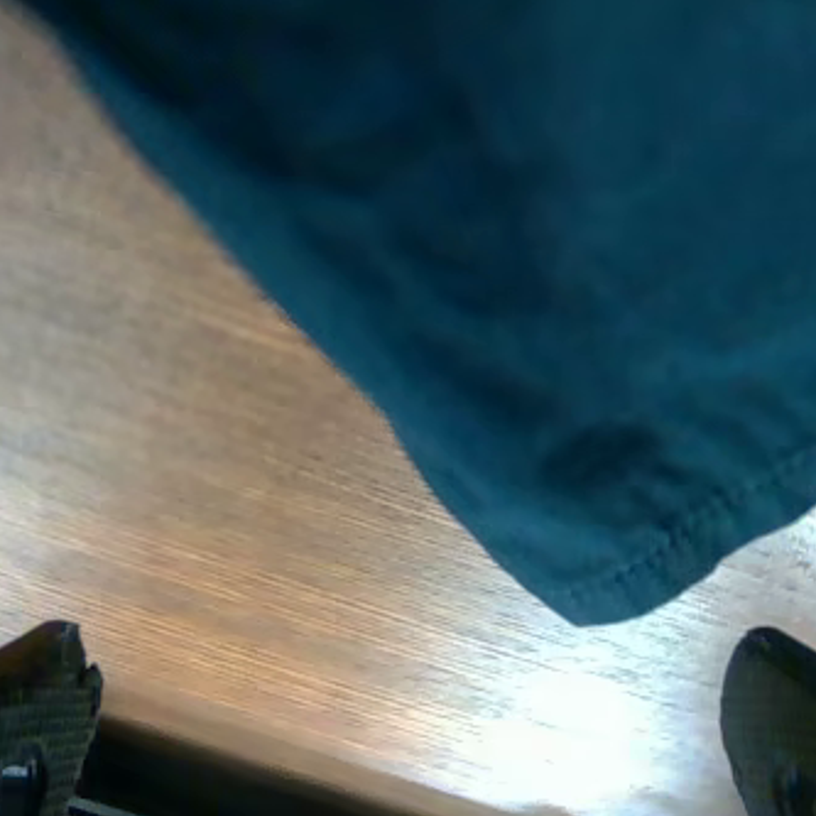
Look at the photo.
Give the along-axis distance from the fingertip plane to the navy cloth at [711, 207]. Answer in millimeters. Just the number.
51
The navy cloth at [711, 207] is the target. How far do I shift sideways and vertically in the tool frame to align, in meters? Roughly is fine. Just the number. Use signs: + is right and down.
0.05, -0.04
